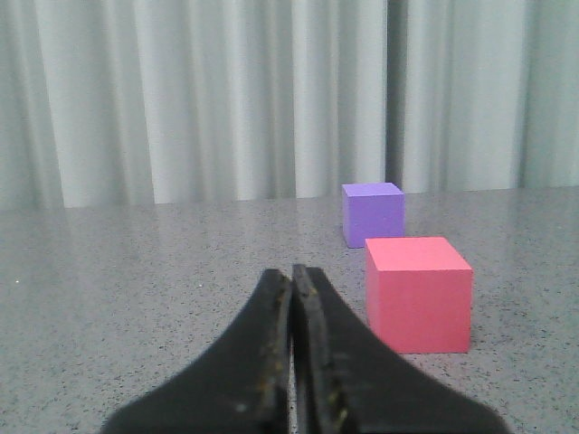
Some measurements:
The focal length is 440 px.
**The point at <37, 254> and the point at <299, 392>: which one is nearer to the camera? Use a full sentence.**
Between the point at <37, 254> and the point at <299, 392>, the lens is nearest to the point at <299, 392>.

**The point at <3, 376> and the point at <431, 165>: which one is nearer to the camera? Use a full sentence.**
Between the point at <3, 376> and the point at <431, 165>, the lens is nearest to the point at <3, 376>.

**The point at <43, 209> and the point at <207, 400>: which one is nearer to the camera? Use a full sentence.**
Between the point at <43, 209> and the point at <207, 400>, the lens is nearest to the point at <207, 400>.

**In this picture, how far from the camera is the point at <83, 17>? Measure in metres. Use a full sentence.**
From where the picture was taken, the point at <83, 17> is about 0.676 m away.

**How far from the point at <83, 17> is the point at <43, 209>? Measure in metres. Use a full sentence.**
The point at <43, 209> and the point at <83, 17> are 0.309 m apart.

**Please estimate how far the point at <431, 165> lies from the point at <207, 400>. Measure in metres. Use a full sentence.**
Measured point to point, the point at <431, 165> and the point at <207, 400> are 0.724 m apart.

